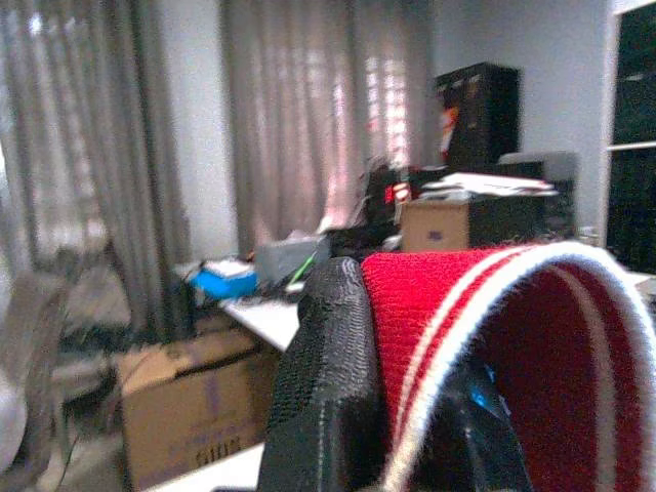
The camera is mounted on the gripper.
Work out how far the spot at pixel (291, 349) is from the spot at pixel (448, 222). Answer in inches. 37.1
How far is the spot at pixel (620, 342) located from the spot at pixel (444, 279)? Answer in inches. 1.2
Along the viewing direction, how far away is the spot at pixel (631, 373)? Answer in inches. 2.6
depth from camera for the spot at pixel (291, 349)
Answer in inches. 2.7
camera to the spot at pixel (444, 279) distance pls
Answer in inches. 2.5
